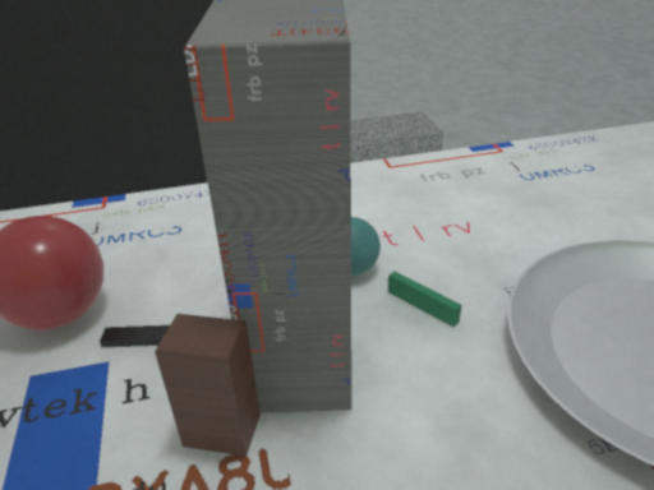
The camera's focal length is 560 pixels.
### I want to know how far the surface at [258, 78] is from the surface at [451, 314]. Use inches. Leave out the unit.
8.5

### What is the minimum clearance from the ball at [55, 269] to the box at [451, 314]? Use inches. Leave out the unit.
7.5

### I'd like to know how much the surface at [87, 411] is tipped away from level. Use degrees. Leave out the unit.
0

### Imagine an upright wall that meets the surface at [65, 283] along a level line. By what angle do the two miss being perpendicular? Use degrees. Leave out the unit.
76

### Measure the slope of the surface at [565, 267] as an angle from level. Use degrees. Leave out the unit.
26

